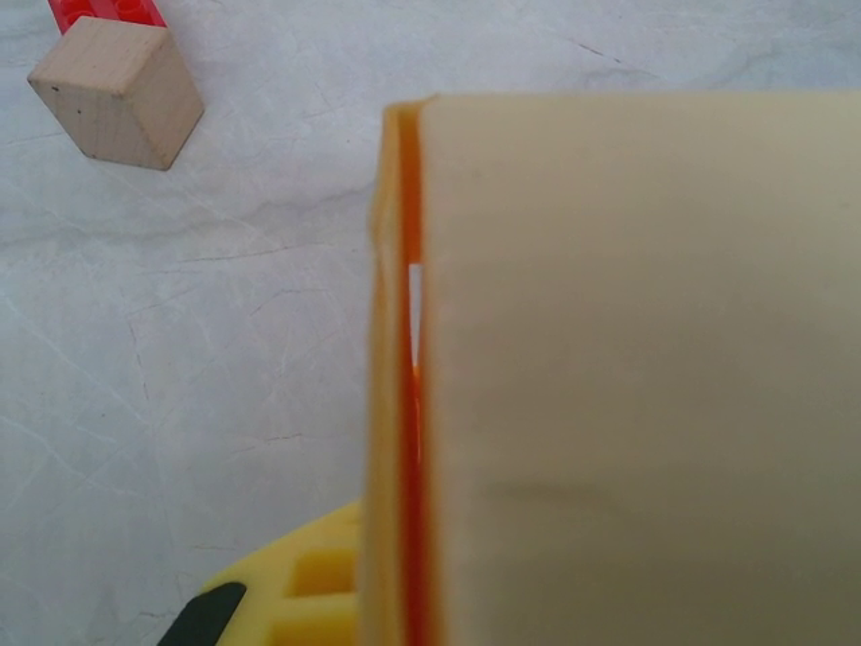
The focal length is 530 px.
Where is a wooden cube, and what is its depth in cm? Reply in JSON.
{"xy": [115, 81], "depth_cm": 14.5}
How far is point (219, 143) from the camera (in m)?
0.174
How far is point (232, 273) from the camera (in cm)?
15.0
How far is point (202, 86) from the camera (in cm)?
18.8
